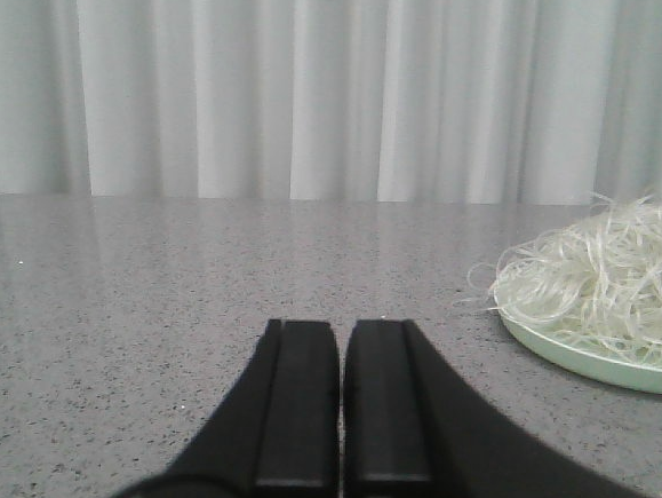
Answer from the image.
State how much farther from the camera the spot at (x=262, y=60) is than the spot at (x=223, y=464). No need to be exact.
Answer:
0.69 meters
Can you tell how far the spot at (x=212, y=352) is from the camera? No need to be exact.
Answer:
0.37 meters
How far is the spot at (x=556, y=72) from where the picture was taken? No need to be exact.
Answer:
0.76 meters
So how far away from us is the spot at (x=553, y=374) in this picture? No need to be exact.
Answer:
0.35 meters
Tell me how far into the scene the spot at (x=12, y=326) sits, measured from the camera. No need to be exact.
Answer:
0.41 meters
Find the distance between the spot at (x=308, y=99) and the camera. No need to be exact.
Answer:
0.76 meters
